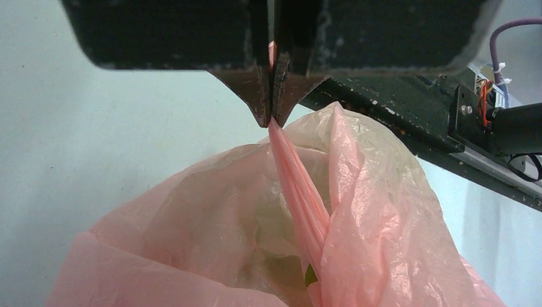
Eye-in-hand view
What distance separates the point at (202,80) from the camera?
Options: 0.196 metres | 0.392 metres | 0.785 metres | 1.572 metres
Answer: 0.196 metres
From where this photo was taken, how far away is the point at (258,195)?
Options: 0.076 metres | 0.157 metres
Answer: 0.157 metres
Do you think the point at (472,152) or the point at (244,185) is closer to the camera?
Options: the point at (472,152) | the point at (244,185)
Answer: the point at (244,185)
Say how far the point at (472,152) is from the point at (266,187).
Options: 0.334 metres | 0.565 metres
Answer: 0.334 metres
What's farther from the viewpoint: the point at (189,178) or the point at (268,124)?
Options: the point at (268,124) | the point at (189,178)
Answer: the point at (189,178)
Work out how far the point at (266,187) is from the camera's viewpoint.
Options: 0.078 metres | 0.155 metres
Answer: 0.155 metres
